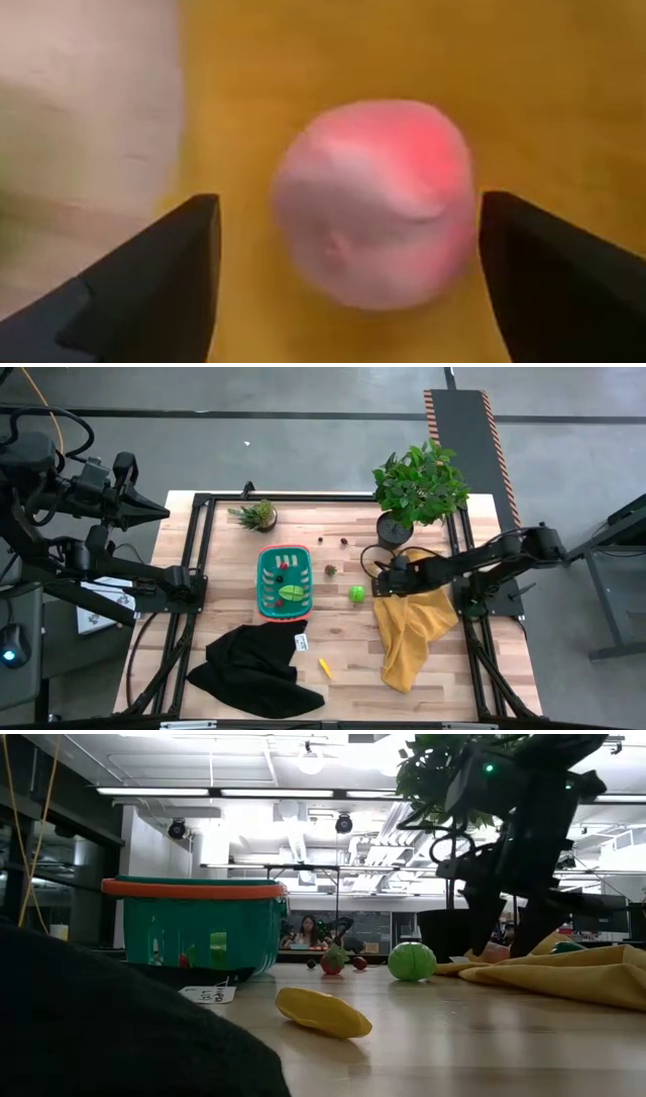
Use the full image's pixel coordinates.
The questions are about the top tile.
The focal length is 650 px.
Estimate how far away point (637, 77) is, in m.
0.097
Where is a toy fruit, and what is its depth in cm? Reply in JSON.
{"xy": [375, 202], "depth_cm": 9.0}
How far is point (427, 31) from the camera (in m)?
0.110
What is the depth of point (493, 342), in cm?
11.1
